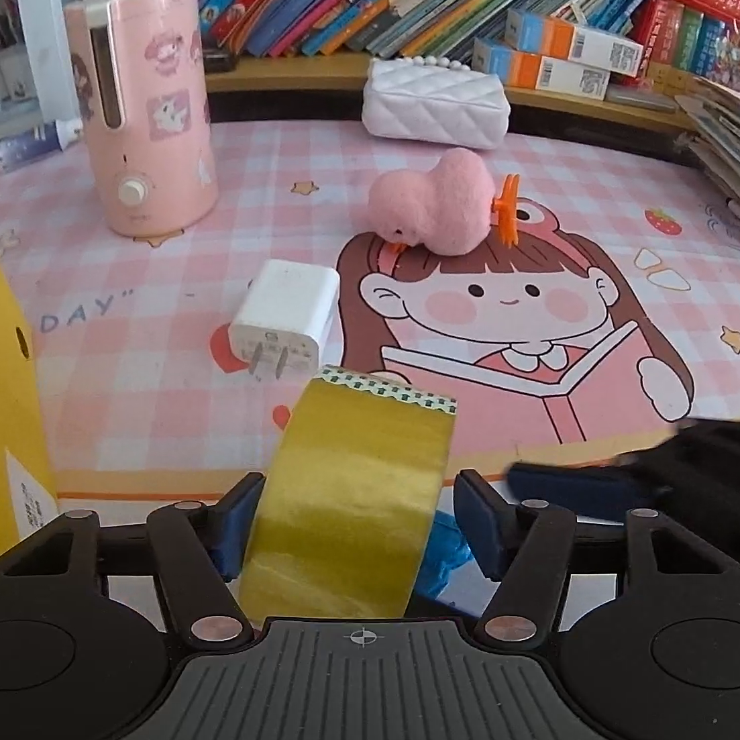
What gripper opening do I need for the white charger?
45 mm.
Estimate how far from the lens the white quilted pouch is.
370 mm.
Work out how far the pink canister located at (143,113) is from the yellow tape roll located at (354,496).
249 mm.
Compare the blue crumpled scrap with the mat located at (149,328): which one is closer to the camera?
The blue crumpled scrap.
